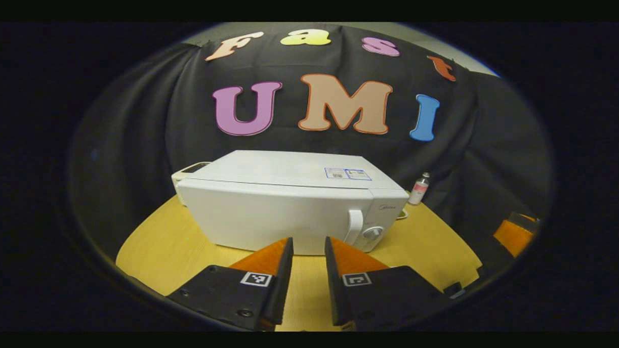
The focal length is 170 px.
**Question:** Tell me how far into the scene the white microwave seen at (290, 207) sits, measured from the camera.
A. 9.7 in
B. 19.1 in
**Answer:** A.

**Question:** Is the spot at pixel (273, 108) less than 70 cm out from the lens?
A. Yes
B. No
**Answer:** A.

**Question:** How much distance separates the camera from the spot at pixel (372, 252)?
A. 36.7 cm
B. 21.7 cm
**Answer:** A.

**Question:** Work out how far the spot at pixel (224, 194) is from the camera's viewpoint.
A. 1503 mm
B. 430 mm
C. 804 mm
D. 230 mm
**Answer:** D.

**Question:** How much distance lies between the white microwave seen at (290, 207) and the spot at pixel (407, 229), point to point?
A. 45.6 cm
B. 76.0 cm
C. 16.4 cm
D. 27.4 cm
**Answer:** A.

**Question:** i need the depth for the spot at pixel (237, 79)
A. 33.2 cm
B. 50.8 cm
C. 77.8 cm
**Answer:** B.

